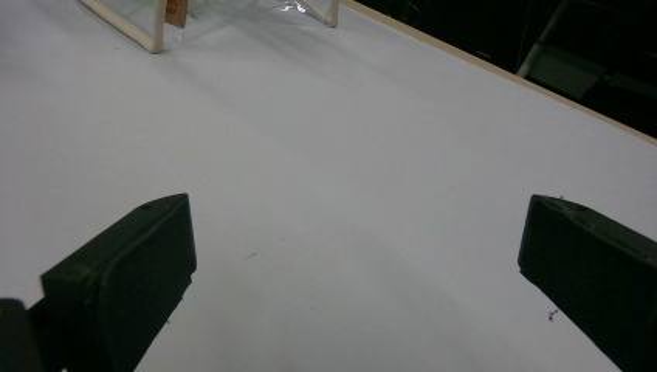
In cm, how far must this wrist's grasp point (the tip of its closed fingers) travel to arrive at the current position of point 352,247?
8.4

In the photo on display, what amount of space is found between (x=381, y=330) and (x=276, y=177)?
11.2 centimetres

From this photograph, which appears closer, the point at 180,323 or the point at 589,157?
the point at 180,323

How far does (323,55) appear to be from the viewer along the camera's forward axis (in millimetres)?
365

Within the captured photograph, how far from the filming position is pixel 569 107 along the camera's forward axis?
36.9cm

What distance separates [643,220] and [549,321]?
149 mm

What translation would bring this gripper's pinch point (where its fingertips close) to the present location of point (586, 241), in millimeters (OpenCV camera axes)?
(46, 5, -42)

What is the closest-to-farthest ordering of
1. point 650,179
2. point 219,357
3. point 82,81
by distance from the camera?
1. point 219,357
2. point 82,81
3. point 650,179

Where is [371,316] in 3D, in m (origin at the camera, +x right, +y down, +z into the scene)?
(0.021, 0.064, 0.164)

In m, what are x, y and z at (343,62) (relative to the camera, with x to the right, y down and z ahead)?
(0.016, -0.131, 0.361)

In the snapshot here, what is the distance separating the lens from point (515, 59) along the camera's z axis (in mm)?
1666

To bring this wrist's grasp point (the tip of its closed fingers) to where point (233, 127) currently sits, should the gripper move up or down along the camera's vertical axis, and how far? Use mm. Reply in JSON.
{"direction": "up", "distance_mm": 49}

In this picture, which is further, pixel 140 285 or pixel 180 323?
pixel 180 323

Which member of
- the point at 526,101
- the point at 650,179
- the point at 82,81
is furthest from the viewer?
the point at 526,101

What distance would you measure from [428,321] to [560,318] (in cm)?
7.7

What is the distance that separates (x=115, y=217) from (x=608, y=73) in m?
1.114

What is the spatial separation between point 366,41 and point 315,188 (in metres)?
0.271

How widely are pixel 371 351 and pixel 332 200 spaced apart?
0.301 feet

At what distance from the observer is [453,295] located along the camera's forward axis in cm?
18.0

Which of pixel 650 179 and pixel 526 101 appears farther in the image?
pixel 526 101

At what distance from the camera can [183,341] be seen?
0.141m

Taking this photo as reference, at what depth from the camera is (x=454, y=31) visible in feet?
5.854

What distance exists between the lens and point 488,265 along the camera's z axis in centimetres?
19.8

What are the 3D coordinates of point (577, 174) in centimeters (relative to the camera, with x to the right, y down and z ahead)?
(21.1, -0.9, 28.3)

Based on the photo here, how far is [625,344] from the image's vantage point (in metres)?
0.064

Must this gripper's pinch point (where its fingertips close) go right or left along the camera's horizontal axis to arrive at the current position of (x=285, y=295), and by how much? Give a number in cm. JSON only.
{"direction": "left", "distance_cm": 2.9}

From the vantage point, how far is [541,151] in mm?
300
